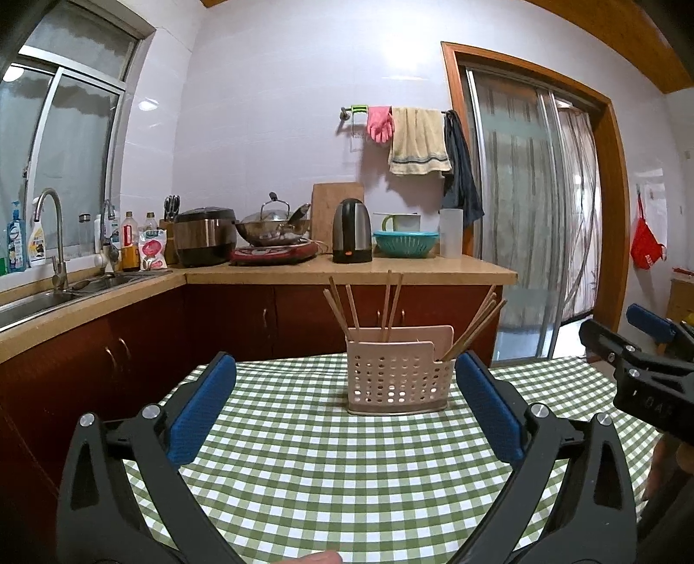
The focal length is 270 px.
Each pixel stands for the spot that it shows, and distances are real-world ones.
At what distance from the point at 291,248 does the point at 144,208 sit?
3.316 feet

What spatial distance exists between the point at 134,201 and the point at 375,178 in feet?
4.330

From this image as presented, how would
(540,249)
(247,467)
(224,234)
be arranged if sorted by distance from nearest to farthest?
(247,467), (224,234), (540,249)

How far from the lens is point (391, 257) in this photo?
43.91 inches

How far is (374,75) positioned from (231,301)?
1.362 m

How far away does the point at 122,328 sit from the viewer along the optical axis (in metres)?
0.538

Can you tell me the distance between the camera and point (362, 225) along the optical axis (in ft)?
3.094

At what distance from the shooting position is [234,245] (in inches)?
44.11

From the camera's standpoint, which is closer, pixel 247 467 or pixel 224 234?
pixel 247 467

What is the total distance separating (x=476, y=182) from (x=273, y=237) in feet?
3.770

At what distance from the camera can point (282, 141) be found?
1.278 metres

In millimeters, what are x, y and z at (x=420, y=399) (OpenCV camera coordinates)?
(131, 209, 421)

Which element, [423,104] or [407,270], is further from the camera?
[423,104]

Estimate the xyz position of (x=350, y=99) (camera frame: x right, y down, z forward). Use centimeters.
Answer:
(2.2, -97.5, 120.2)

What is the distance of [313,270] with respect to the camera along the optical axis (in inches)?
32.48

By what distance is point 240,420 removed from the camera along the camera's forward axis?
0.399 metres

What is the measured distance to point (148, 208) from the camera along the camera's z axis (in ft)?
3.896
